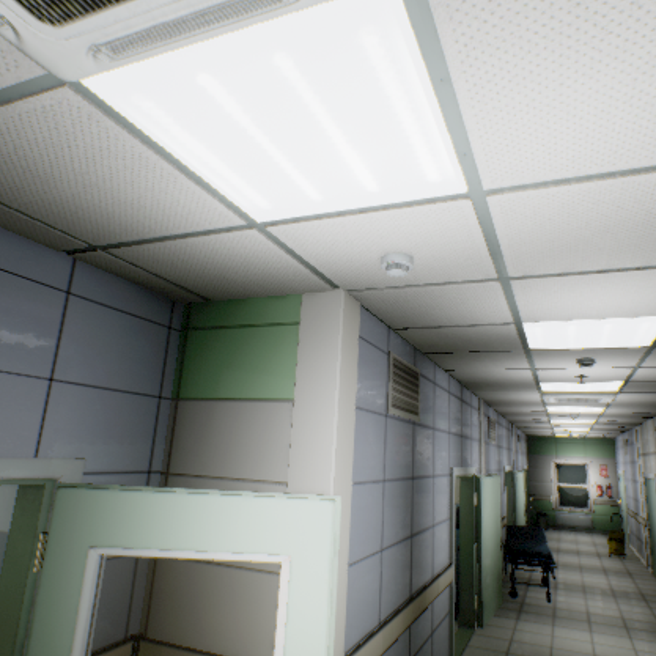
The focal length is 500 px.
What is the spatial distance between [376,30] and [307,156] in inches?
23.3

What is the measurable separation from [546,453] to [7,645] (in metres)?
19.0

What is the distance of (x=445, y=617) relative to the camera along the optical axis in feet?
17.9

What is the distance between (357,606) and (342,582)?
1.40ft

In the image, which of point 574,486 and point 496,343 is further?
point 574,486

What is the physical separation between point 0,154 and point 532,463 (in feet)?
65.0

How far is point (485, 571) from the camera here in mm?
7319

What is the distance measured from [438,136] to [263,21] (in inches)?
25.9

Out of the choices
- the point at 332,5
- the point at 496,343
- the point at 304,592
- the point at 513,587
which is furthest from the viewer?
the point at 513,587

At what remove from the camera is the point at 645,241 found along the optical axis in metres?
2.21

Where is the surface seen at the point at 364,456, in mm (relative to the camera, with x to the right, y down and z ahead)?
(257, 885, 3458)

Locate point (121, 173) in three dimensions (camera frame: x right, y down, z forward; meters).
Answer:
(-0.79, -0.59, 1.97)

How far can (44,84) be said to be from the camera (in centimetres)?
152

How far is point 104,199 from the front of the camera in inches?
86.1

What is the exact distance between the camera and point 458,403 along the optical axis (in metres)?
6.69

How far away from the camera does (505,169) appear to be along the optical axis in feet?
5.70

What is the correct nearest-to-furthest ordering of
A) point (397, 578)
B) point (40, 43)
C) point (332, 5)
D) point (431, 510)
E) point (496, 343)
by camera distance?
point (332, 5)
point (40, 43)
point (397, 578)
point (496, 343)
point (431, 510)

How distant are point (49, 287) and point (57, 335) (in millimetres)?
266

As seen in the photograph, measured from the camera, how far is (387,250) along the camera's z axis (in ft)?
8.26

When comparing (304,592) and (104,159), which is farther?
(304,592)

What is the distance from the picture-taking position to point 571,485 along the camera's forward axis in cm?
1801

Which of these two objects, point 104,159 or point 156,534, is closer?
point 104,159

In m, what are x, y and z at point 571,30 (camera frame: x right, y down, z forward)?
(0.58, -0.70, 1.16)
